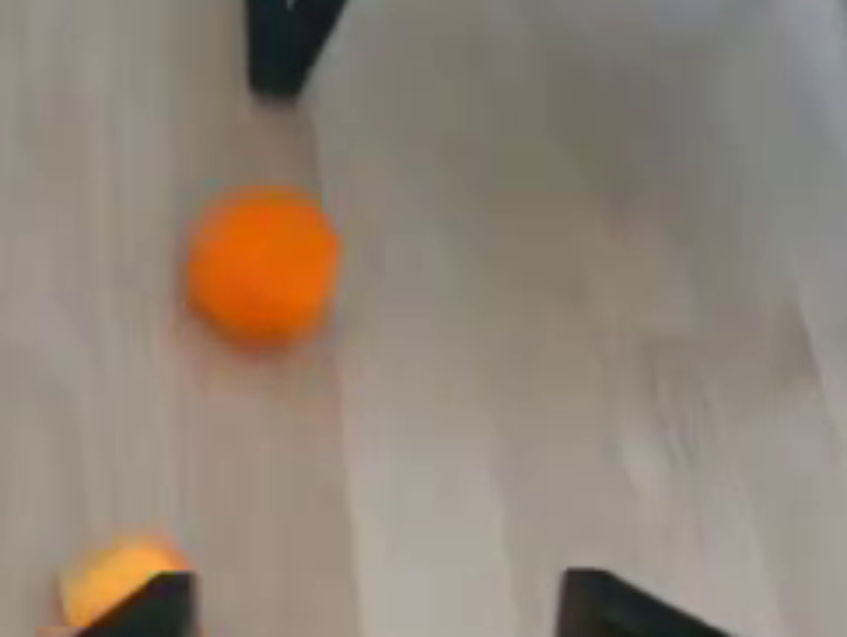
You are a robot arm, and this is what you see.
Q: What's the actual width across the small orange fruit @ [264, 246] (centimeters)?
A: 4 cm
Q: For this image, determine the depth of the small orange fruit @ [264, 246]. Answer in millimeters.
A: 299 mm
